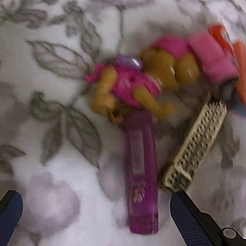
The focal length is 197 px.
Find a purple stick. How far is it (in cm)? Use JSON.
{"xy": [142, 175], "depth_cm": 12.0}
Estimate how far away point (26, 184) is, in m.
0.13
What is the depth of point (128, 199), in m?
0.13
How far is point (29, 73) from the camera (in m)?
0.14
